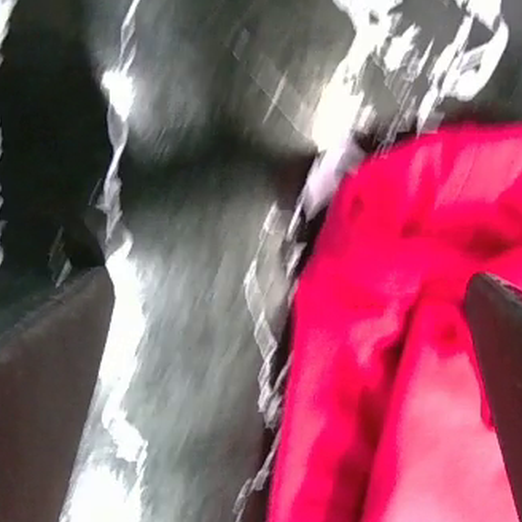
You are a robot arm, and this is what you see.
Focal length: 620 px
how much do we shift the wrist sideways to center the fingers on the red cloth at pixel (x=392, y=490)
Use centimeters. 2.8 cm to the right.
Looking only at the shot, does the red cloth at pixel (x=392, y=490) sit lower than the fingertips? Yes.
